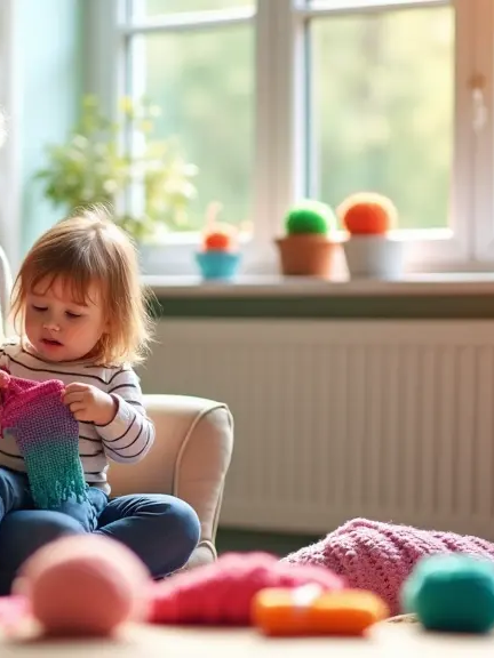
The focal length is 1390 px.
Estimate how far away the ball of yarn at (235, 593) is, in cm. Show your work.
Edges: (153, 587), (343, 586)
Physical size ~ 16.7 cm
Apparent size = sqrt((343 - 153)**2 + (587 - 586)**2) = 190 px
Distance from the camera = focal length * physical size / apparent size = 1390 * 16.7 / 190 = 122.2 cm
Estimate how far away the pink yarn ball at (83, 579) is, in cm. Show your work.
Edges: (15, 585), (151, 585)
Physical size ~ 10.7 cm
Apparent size = 151 - 15 = 136 px
Distance from the camera = focal length * physical size / apparent size = 1390 * 10.7 / 136 = 109.4 cm
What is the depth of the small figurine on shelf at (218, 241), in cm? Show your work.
Edges: (220, 205), (203, 280)
Physical size ~ 18.8 cm
Apparent size = sqrt((220 - 203)**2 + (280 - 205)**2) = 77 px
Distance from the camera = focal length * physical size / apparent size = 1390 * 18.8 / 77 = 339.4 cm
